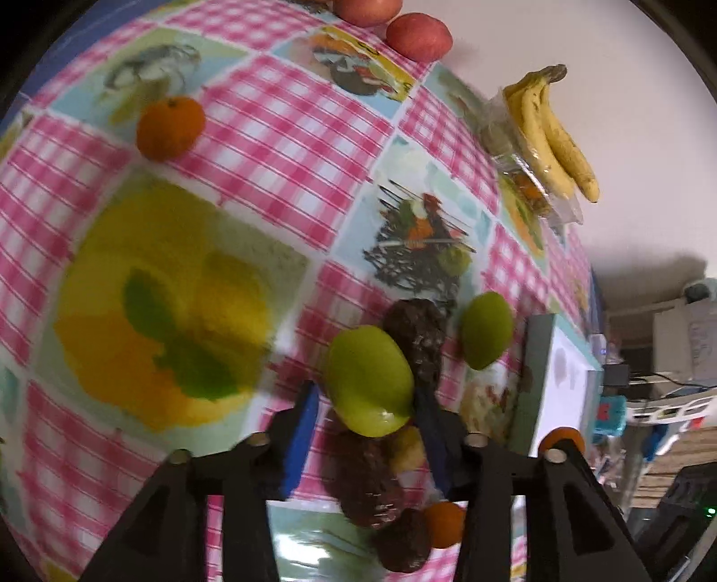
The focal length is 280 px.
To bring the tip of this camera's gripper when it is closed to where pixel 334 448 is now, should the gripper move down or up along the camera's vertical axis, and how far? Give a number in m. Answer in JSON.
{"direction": "down", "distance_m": 0.034}

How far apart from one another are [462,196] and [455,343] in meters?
0.121

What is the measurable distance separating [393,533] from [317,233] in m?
0.177

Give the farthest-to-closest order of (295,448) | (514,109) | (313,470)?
(514,109) → (313,470) → (295,448)

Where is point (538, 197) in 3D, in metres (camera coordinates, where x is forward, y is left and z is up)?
(0.272, -0.220, 0.147)

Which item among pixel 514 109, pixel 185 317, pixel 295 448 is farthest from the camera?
pixel 514 109

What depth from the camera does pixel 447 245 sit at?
18.9 centimetres

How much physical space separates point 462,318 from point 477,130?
24.8cm

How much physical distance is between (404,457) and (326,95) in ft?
0.771

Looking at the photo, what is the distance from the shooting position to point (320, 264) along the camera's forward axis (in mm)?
137

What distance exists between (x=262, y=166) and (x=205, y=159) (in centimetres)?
3.2

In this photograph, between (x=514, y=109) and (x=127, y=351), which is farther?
(x=514, y=109)

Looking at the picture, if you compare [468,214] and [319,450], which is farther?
[468,214]

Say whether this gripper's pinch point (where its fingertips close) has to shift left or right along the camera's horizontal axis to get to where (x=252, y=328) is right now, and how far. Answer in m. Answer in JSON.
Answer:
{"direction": "left", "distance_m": 0.049}

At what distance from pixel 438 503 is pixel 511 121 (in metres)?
0.348

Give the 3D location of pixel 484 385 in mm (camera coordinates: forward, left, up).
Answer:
(197, -95, -56)

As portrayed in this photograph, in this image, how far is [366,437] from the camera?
12.1cm

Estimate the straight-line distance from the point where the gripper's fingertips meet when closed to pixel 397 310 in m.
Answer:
0.041

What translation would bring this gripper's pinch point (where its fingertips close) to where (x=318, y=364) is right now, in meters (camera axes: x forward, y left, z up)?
(0.001, 0.021, 0.011)

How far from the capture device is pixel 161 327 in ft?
0.309

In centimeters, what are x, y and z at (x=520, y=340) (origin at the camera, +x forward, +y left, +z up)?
(23.4, -15.2, -2.5)

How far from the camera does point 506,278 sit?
225 mm

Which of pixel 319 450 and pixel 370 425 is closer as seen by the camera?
pixel 370 425

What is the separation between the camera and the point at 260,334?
4.65 inches

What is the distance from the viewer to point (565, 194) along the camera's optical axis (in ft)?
0.816

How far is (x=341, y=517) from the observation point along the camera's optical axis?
125 millimetres

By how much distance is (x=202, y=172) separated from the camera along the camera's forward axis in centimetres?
10.7
